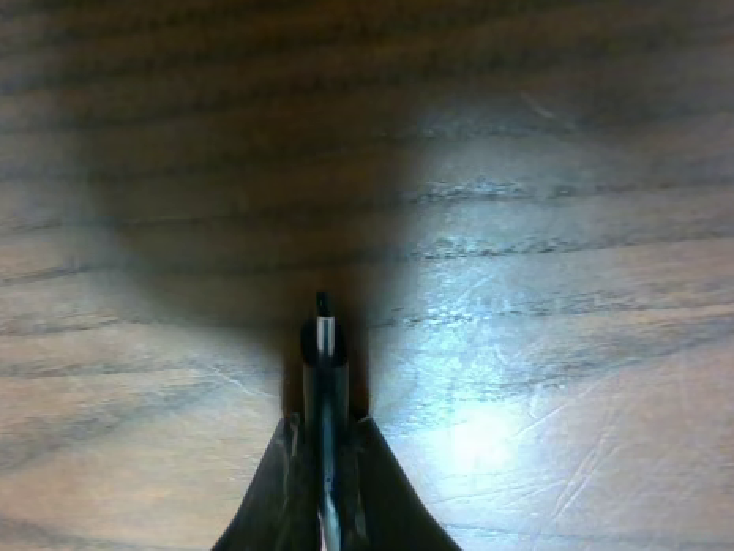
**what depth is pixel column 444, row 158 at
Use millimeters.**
63 millimeters

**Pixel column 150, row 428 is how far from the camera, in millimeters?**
95 millimeters

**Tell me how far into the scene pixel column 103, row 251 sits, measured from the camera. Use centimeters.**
7.0 centimeters

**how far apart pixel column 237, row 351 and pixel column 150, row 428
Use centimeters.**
3.0 centimeters

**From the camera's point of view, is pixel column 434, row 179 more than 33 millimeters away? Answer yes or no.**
yes

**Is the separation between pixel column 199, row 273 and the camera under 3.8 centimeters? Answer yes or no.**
no

